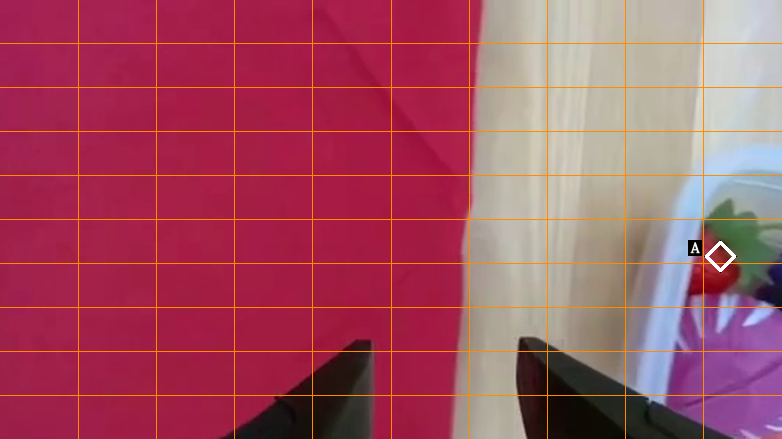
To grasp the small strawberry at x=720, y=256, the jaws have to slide right.
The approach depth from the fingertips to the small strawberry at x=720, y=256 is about 7.3 cm.
